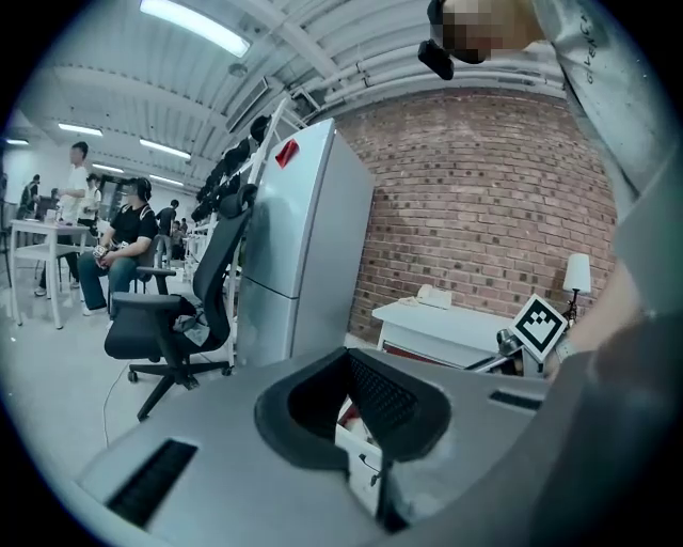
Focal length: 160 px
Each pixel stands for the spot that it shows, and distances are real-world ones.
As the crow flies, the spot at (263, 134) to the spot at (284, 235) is 81.1 cm.
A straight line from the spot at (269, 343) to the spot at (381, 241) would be 88.6 cm long.
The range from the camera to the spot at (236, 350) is 89.2 cm.
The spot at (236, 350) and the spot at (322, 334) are 62.8 cm apart.
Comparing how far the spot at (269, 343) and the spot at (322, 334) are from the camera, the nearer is the spot at (269, 343).
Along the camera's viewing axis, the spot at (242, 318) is 83.5 cm out.
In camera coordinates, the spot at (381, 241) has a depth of 105.0 cm.
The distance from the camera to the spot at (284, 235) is 65.5 cm.
